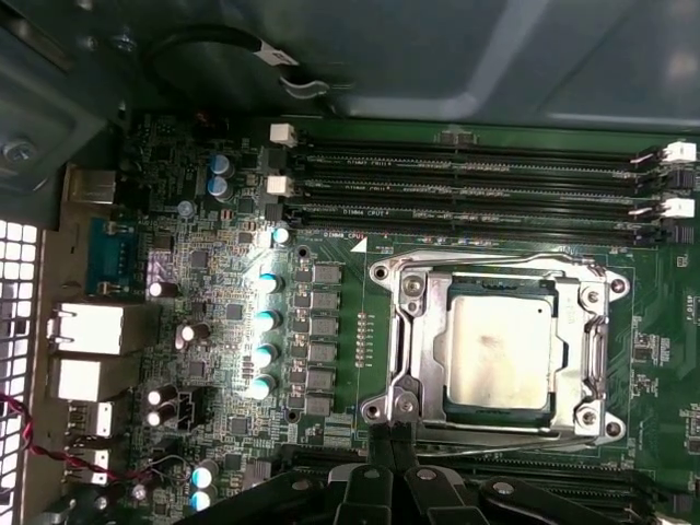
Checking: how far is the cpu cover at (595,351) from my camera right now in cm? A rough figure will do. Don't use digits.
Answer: sixteen centimetres
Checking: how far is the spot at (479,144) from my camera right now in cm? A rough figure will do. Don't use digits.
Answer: seventeen centimetres
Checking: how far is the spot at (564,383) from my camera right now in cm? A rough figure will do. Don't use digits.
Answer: sixteen centimetres
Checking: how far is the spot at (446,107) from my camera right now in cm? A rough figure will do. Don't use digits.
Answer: seventeen centimetres
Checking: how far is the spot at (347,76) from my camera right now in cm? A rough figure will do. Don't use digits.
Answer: sixteen centimetres
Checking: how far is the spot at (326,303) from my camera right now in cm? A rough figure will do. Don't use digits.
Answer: seventeen centimetres
